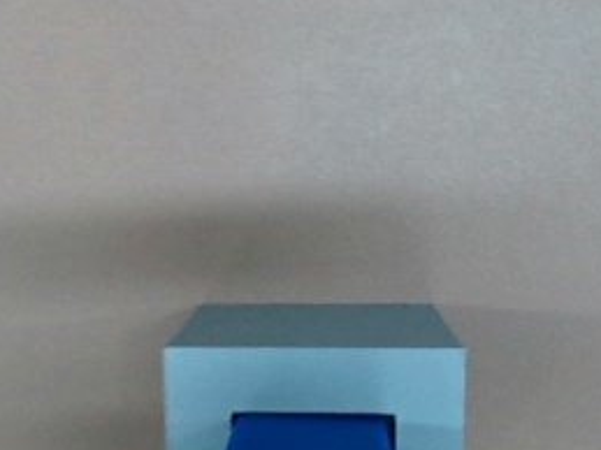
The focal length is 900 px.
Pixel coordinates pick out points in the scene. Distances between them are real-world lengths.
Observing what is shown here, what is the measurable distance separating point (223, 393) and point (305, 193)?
0.098 meters

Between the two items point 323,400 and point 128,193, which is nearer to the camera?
point 323,400

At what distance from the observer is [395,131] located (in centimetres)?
33.6

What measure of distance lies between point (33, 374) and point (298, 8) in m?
0.174

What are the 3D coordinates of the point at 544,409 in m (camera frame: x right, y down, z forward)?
(0.094, 0.071, 0.343)

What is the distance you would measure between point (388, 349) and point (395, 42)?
12.4 cm

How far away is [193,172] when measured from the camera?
340mm

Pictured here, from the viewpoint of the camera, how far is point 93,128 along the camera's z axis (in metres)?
0.339

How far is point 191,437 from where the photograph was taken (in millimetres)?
270

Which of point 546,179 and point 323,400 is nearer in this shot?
point 323,400

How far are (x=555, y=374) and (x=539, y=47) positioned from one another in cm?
12.2

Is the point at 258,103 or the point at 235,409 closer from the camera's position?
the point at 235,409

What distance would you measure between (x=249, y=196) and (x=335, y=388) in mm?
99

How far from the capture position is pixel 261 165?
1.111ft

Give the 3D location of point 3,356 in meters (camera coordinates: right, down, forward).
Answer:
(-0.118, 0.052, 0.348)

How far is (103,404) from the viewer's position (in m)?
0.348

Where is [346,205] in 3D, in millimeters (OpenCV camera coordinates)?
(17, -7, 339)

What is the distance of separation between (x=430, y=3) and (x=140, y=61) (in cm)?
10.8

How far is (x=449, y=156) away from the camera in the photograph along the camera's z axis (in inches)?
13.25

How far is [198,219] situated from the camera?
34.1 centimetres

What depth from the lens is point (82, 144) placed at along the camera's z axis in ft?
1.115
